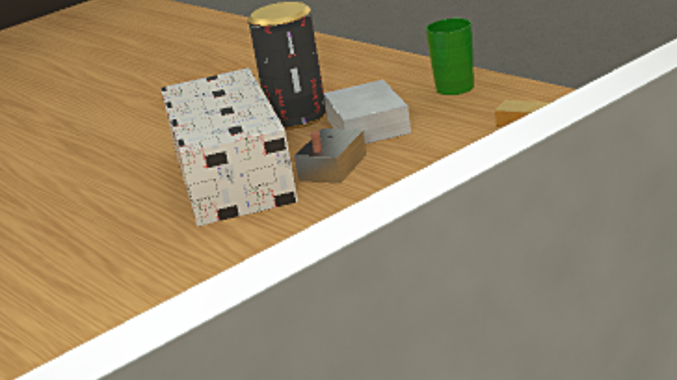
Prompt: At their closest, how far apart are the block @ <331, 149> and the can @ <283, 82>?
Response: 8 cm

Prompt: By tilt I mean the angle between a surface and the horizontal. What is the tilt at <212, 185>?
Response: 90 deg

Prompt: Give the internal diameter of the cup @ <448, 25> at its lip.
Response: 5 cm

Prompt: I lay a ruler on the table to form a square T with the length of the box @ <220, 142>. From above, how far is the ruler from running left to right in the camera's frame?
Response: 10 deg

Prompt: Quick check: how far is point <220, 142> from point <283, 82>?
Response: 20 cm

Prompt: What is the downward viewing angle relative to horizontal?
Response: 25 deg

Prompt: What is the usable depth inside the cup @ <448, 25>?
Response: 7 cm

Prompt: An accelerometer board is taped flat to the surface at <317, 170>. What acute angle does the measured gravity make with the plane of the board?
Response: 0 deg

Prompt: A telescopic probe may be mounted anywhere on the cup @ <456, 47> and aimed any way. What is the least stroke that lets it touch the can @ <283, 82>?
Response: 12 cm

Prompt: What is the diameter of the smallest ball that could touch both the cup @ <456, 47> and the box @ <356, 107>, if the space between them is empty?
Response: 6 cm

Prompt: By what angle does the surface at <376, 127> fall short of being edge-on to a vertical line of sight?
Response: 0 deg

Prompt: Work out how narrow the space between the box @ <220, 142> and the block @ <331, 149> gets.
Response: 1 cm

